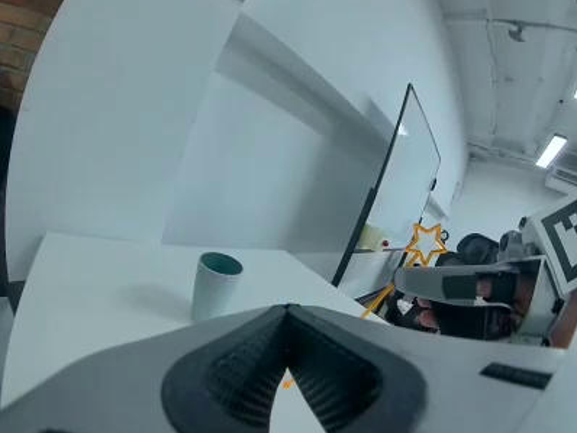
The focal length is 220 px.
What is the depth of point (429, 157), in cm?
141.3
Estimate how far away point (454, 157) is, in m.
2.770
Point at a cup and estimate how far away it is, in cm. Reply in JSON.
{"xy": [218, 286], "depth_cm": 33.3}
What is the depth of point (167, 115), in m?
0.484
